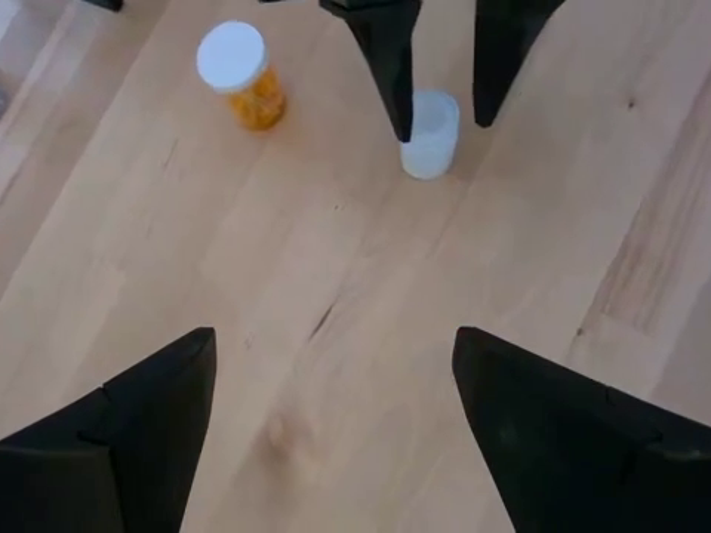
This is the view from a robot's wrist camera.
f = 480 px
<question>With 38 cm more along my pointing direction, would I still be short of the white cap at x=242, y=74? Answer yes or no.</question>
<answer>No</answer>
<question>What left-right shift would put the TCP in line with the white cap at x=242, y=74? A rough figure will do.</question>
<answer>4 cm left</answer>
<question>Which vertical adjustment, up or down in the camera picture, aims the jaws straight at the white cap at x=242, y=74?</question>
<answer>Up</answer>
